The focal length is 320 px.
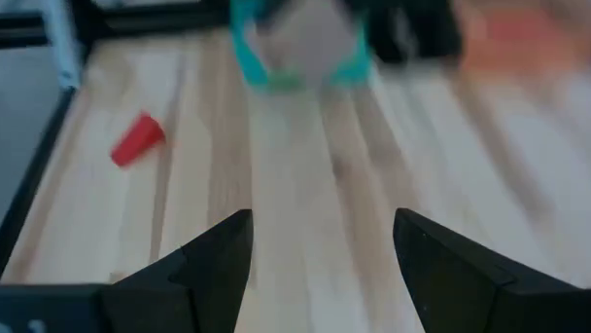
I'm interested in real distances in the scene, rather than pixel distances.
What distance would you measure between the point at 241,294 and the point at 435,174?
296 millimetres

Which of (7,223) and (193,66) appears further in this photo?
(193,66)

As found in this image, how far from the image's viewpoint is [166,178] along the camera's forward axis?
34.1cm

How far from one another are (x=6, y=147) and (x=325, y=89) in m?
0.395

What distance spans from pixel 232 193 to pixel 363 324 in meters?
0.173

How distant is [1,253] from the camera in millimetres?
292

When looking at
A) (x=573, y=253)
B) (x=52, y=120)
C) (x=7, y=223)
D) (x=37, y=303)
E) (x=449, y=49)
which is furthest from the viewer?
(x=52, y=120)

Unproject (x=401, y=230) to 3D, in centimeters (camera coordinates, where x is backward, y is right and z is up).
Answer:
(-9.8, 3.3, -2.0)

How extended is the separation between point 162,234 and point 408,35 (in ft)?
0.892

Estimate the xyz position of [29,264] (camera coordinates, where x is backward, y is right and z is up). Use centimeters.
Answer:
(-28.9, -24.7, -9.1)

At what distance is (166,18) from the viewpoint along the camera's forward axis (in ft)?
1.642

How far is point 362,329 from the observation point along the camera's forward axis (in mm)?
252

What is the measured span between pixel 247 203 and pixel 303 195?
0.058 metres

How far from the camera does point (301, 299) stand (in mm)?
266

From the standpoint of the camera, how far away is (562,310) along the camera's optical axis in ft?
0.152

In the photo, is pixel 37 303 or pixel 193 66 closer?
pixel 37 303

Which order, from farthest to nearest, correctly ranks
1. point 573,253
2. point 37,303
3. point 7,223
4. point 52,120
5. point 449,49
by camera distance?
1. point 52,120
2. point 7,223
3. point 573,253
4. point 449,49
5. point 37,303

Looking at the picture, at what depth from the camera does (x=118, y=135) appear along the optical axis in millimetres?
379

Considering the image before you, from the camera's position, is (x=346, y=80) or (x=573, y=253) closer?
(x=573, y=253)

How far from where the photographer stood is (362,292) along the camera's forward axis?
0.268 metres

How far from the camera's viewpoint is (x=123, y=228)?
0.308m

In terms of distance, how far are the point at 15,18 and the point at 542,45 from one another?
78.3 cm

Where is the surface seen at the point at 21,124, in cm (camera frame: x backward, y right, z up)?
(-39.5, -34.7, 5.4)
